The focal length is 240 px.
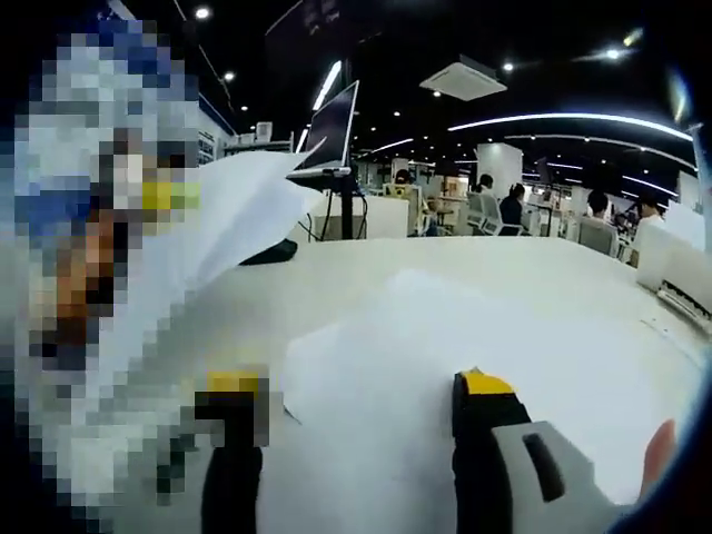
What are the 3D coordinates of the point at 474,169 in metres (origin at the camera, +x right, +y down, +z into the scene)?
(2.804, -2.402, 4.701)

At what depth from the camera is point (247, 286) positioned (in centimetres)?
23.7

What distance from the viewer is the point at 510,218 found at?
2394mm

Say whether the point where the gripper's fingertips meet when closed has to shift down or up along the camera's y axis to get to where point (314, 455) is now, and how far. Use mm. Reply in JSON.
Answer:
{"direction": "down", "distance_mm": 23}

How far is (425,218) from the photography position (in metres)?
2.610

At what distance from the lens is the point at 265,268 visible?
28.9 cm

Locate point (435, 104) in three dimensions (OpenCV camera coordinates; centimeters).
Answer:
(146.1, -309.3, 335.7)

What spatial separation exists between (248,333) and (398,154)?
207.78 inches

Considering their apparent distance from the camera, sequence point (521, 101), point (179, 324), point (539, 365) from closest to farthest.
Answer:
point (539, 365), point (179, 324), point (521, 101)

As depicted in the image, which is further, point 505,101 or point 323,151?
point 505,101

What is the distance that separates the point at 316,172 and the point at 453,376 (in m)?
0.483

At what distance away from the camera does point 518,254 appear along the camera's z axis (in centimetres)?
39.0

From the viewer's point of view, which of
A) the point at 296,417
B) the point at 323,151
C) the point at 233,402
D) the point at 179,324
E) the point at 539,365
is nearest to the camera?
the point at 233,402

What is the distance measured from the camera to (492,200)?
2508 mm

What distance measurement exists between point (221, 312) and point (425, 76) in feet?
12.077

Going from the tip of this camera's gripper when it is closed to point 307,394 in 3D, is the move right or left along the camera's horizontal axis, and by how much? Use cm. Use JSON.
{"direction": "left", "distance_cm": 3.7}

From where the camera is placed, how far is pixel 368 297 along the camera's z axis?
21.9 cm

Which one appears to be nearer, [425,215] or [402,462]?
[402,462]

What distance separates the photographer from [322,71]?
2.507 meters

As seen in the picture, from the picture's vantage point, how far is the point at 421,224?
2.558 m

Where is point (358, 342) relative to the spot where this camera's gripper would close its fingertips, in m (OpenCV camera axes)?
(-0.010, -0.006, 0.027)

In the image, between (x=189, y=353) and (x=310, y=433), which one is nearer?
(x=310, y=433)

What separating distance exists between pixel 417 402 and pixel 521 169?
6792mm

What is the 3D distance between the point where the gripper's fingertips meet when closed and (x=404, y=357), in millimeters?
22

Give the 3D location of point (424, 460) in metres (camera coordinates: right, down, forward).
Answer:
(0.028, 0.080, 0.071)

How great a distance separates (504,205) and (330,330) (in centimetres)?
301.9

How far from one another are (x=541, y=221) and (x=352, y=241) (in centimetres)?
346.0
